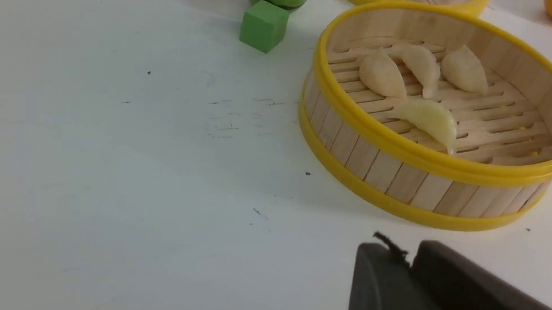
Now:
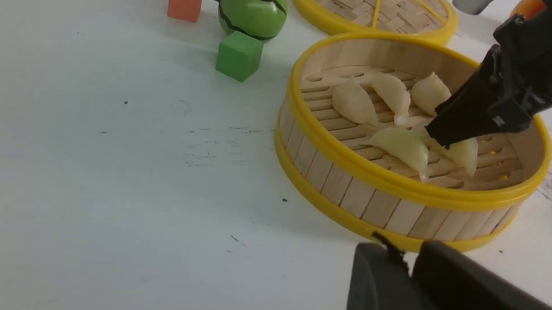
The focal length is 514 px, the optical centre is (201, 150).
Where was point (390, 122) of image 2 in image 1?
[419, 95]
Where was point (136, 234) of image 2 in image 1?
[159, 204]
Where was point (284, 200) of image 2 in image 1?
[307, 173]
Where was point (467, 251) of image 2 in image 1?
[493, 229]
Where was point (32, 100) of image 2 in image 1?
[56, 68]
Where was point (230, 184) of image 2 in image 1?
[253, 156]
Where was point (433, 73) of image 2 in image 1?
[464, 46]
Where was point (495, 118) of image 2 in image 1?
moved
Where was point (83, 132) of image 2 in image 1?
[106, 102]
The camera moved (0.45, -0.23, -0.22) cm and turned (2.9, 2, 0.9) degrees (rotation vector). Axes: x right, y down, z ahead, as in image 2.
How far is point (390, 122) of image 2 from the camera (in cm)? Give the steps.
Match in image 1: (419, 95)
Lens distortion: small
Without the rotation = (419, 95) rotated by (-2.9, -2, -0.9) degrees = (397, 119)
Shift in x = 397 - 390 = 7 px, too small to triangulate
Depth by eye: about 46.3 cm
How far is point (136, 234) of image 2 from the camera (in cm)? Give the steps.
Match in image 1: (159, 204)
Lens distortion: small
Without the rotation = (159, 204) rotated by (-2.9, -2, -0.9) degrees = (142, 232)
Shift in x = 142 - 136 = 6 px, too small to triangulate
Depth by eye: about 37.7 cm
